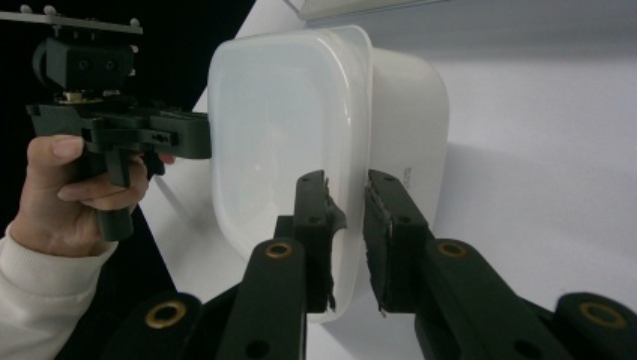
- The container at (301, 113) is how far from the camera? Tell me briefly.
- The container at (301, 113) sits about 126mm away.
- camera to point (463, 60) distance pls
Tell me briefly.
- Maybe 195mm.
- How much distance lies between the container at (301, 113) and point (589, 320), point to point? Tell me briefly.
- Looks like 101mm.
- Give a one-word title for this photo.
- Gripping
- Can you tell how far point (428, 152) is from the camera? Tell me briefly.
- Around 149mm.
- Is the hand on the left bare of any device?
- No, it holds a gripper
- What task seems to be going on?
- Handling a lidded plastic container
